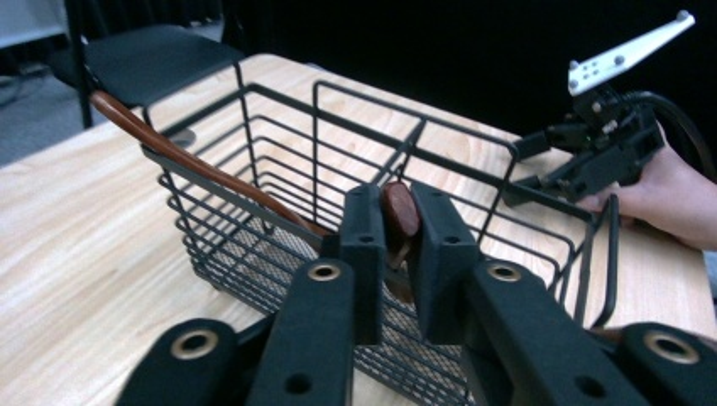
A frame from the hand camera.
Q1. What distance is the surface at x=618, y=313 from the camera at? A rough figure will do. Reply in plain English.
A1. About 279 mm.

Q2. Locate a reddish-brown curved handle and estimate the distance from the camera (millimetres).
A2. x=181, y=156, 173 mm

